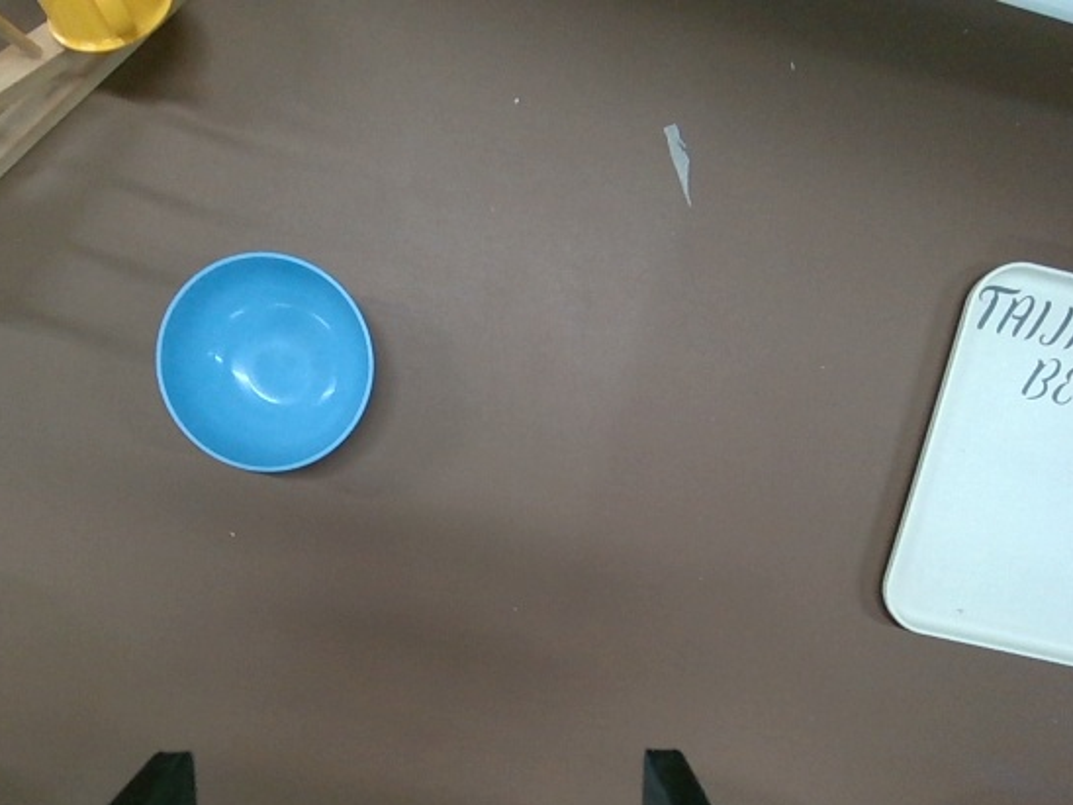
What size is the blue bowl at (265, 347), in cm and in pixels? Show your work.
Real size ≈ 13.7 cm
Opposite edges: (265, 253), (265, 471)
Size in the image = 471 - 253 = 218 px
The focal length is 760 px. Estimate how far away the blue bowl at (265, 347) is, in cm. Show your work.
Depth = focal length * real size / size in the image = 760 * 13.7 / 218 = 47.8 cm
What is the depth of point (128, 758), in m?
0.56
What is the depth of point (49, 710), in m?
0.55
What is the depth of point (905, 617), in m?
0.55
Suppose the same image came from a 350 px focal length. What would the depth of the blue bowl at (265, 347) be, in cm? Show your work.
Depth = focal length * real size / size in the image = 350 * 13.7 / 218 = 22.0 cm
